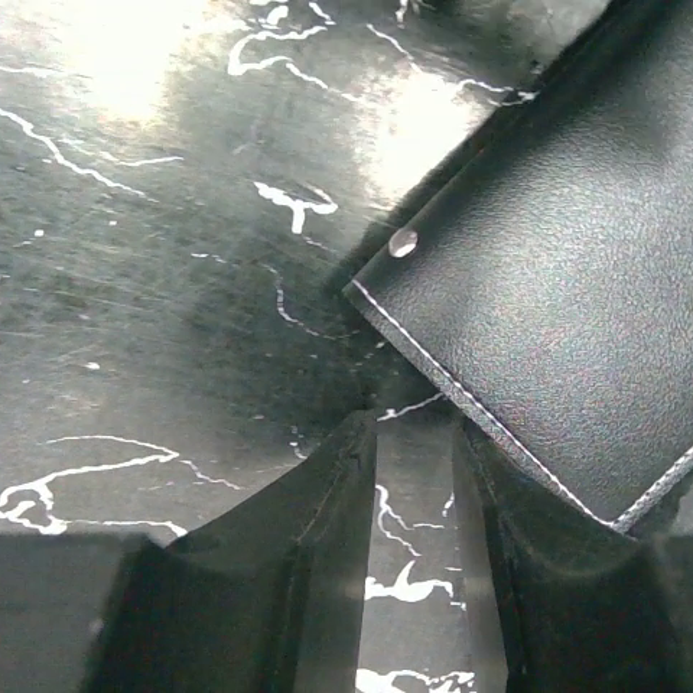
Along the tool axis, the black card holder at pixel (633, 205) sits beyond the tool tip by 0.8 in.
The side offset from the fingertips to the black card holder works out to 1.8 in to the right.
